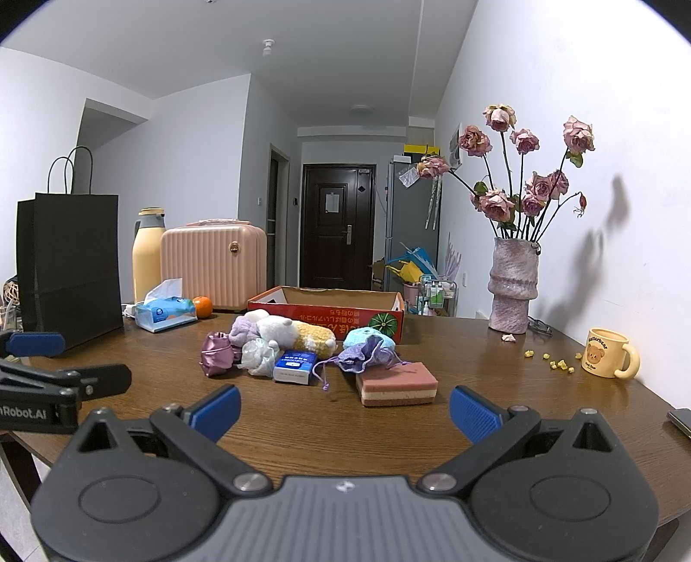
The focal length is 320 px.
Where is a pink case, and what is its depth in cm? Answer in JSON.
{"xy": [219, 256], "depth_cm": 79.8}
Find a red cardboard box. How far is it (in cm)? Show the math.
Pixel: (344, 311)
Opposite edges: (248, 308), (402, 318)
Span in pixels = √((402 - 248)² + (318 - 308)²) = 154 px
Real span ≈ 31.9 cm
Depth = focal length · real span / span in pixels = 320 · 31.9 / 154 = 66.3 cm
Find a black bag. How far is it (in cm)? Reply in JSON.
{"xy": [85, 293], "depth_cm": 52.7}
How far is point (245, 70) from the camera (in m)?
2.46
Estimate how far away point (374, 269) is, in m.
4.89
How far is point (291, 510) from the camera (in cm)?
4.8
